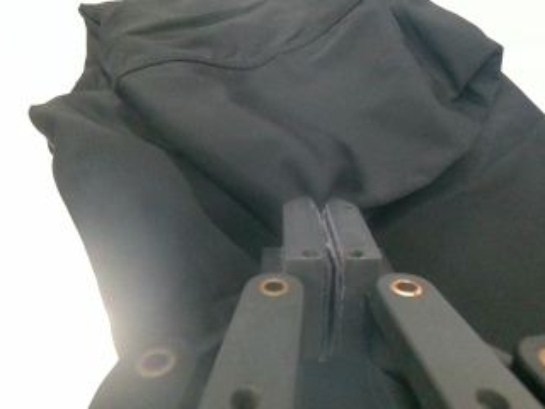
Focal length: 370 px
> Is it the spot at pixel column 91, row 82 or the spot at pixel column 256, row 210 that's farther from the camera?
the spot at pixel column 91, row 82
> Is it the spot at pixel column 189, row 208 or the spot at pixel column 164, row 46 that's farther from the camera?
the spot at pixel column 164, row 46
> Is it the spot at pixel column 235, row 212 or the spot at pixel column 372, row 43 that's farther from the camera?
the spot at pixel column 372, row 43
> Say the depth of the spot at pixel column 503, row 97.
0.184 m
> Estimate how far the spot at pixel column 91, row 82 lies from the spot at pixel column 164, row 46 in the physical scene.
0.048 m
